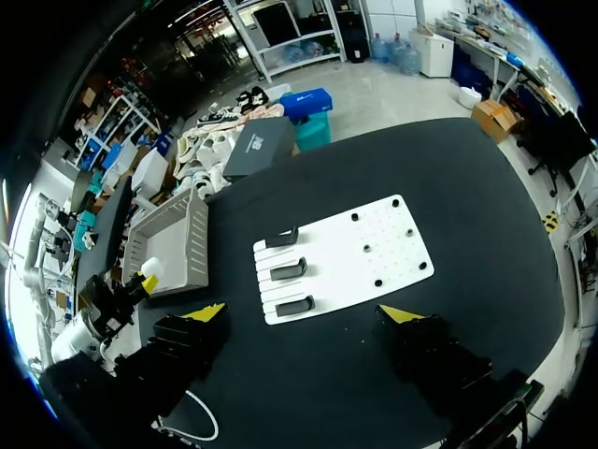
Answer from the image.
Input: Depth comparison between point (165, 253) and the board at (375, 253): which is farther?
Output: Point (165, 253).
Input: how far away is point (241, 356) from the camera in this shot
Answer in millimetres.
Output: 313 millimetres.
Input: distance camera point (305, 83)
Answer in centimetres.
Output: 198.2 centimetres.
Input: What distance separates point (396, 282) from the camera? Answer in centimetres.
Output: 28.1 centimetres.
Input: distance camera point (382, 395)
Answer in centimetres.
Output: 22.4 centimetres.
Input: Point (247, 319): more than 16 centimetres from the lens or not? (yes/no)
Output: Yes.
